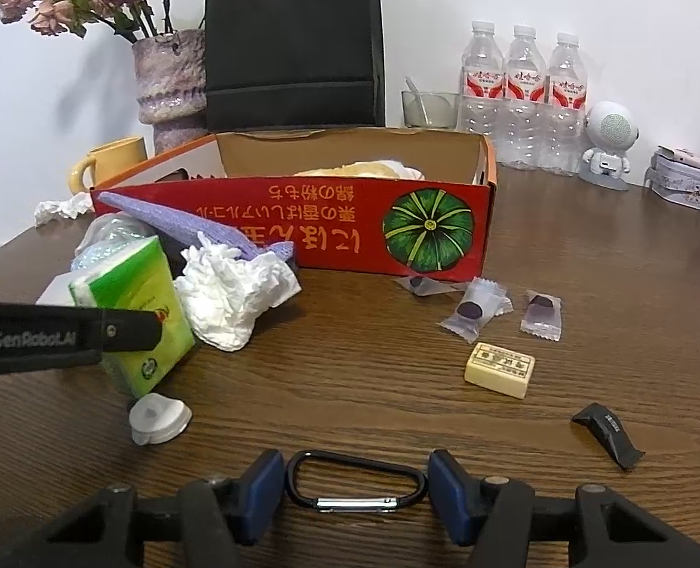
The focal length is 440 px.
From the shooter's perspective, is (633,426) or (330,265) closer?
(633,426)

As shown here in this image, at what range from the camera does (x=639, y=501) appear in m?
0.138

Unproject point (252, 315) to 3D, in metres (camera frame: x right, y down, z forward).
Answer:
(-0.053, 0.017, 0.239)

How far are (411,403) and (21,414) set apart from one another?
219 mm

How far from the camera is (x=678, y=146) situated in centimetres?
57.6

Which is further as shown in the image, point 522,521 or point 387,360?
point 387,360

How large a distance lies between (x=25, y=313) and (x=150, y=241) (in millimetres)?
91

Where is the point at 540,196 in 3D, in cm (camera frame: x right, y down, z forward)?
(22.9, -11.3, 50.3)

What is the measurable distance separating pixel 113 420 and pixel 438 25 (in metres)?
0.677

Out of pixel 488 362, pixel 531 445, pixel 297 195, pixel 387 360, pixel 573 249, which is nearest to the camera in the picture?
pixel 531 445

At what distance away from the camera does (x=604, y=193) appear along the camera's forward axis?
547mm

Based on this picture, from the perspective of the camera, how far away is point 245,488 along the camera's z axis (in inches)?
3.79

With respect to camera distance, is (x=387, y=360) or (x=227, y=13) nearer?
(x=387, y=360)

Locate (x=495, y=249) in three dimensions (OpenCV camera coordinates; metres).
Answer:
(0.119, -0.031, 0.354)

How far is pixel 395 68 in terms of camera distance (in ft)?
2.139

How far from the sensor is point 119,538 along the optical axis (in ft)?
0.200

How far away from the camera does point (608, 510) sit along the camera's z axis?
7.1 cm

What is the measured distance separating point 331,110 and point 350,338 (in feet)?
1.448

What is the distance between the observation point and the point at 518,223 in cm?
41.4

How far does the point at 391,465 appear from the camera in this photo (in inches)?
6.47

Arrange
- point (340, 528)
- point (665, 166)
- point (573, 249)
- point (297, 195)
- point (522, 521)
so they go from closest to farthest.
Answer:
point (522, 521)
point (340, 528)
point (297, 195)
point (573, 249)
point (665, 166)

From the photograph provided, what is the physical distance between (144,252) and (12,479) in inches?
5.24

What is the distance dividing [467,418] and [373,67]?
508 millimetres
